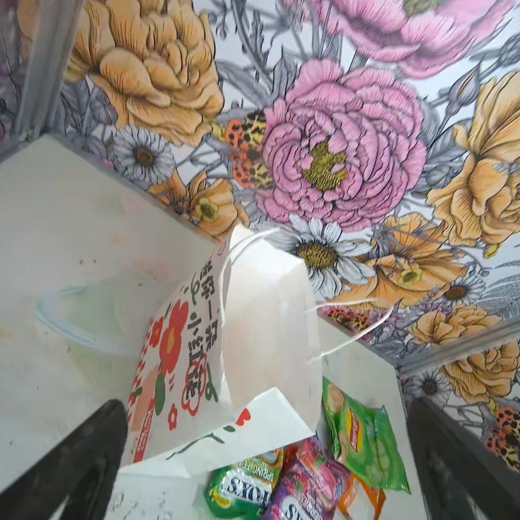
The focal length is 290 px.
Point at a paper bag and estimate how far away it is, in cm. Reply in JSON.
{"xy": [221, 412], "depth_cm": 23.3}
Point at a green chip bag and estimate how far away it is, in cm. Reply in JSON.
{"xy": [365, 448], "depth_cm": 64.3}
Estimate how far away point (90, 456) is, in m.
0.08
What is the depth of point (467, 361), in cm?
89.7
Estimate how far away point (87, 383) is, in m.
0.40
